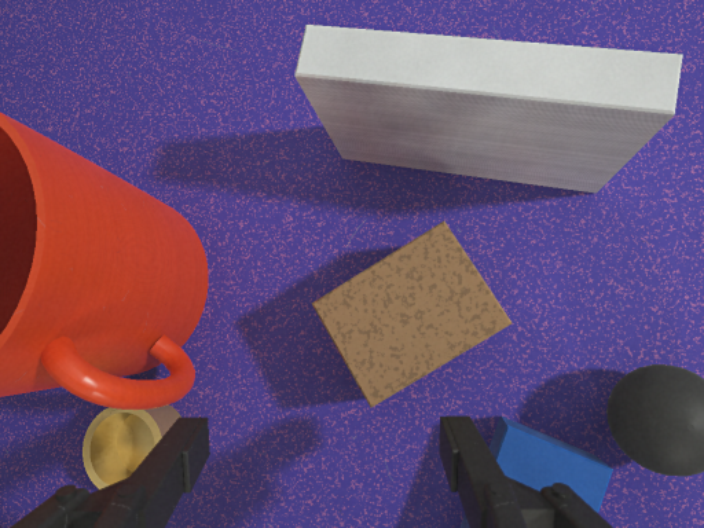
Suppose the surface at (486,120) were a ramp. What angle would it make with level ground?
90°
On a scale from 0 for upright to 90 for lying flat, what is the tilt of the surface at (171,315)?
2°
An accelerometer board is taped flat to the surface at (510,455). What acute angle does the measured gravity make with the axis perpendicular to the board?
0°
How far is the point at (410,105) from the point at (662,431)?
14.1 centimetres
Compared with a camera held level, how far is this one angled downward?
76°
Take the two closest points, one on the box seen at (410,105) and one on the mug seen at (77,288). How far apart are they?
8.0 centimetres
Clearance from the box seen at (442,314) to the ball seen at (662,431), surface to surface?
4.6 centimetres
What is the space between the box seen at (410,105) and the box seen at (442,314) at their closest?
3.2 centimetres
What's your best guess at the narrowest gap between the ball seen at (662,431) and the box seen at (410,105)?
7.4 centimetres
